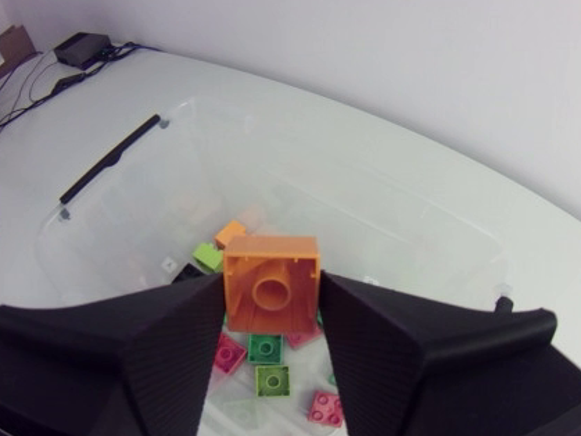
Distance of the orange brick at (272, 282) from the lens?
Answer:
9.9 centimeters
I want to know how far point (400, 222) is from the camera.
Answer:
20.2 centimeters
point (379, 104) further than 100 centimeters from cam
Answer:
no
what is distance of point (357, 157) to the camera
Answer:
43.6 centimeters
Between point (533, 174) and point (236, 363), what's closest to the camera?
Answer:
point (236, 363)
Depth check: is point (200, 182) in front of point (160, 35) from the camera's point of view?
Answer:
yes
